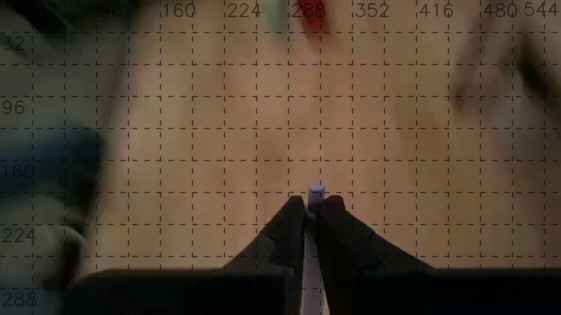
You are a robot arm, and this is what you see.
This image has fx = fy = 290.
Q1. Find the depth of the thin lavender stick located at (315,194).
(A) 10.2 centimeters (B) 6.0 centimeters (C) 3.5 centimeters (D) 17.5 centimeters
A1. A

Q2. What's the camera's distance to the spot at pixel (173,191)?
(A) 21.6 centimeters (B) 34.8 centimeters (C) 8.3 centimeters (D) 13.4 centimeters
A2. B

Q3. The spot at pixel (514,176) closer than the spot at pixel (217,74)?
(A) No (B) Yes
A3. B

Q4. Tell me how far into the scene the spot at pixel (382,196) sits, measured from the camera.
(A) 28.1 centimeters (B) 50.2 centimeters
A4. A

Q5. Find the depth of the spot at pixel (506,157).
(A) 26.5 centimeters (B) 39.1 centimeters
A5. A

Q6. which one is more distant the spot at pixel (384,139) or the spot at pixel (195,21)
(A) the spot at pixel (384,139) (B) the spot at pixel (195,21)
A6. B

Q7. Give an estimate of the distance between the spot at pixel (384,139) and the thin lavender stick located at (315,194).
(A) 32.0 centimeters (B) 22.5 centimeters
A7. B

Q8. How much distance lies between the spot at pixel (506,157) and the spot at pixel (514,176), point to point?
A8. 1.8 centimeters.

